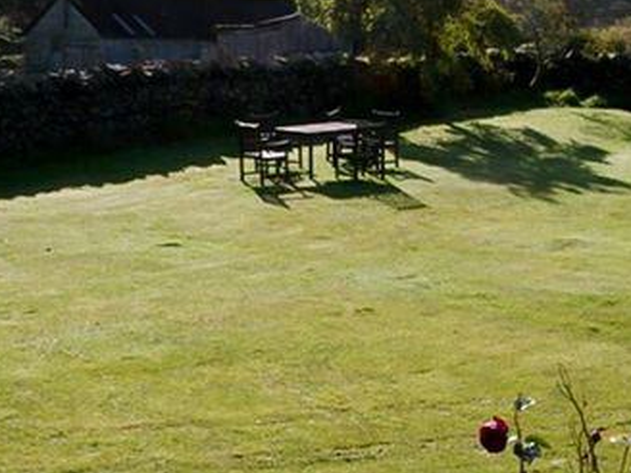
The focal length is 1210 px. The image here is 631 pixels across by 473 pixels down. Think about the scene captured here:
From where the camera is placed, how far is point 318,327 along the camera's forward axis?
1231 centimetres

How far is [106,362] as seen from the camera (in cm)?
1106

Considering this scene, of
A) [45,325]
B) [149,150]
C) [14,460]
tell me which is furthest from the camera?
[149,150]

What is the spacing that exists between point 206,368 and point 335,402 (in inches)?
57.1

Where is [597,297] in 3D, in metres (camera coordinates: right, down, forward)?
(3.19, 0.68, 13.52)

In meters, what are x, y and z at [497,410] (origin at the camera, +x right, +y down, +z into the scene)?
(1.48, 1.42, 9.75)

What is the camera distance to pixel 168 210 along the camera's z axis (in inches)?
772

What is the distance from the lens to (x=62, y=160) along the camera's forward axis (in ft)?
82.6

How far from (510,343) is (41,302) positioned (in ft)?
16.9

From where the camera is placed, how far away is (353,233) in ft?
57.6

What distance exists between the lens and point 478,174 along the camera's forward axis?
23084mm

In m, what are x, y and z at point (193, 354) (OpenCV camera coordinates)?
(-1.13, 1.10, 11.31)

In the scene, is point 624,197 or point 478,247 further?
point 624,197

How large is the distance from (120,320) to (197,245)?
4324mm

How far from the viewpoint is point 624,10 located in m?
60.6

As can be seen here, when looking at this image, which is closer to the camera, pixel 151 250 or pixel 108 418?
pixel 108 418

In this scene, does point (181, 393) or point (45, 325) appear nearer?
point (181, 393)

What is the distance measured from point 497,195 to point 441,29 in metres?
12.3

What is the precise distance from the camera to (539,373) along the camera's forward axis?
35.2 ft

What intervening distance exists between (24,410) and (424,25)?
77.3 feet

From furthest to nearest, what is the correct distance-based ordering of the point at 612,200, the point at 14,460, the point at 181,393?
the point at 612,200 > the point at 181,393 > the point at 14,460

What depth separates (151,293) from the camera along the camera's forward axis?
45.4ft

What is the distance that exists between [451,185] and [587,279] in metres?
7.63
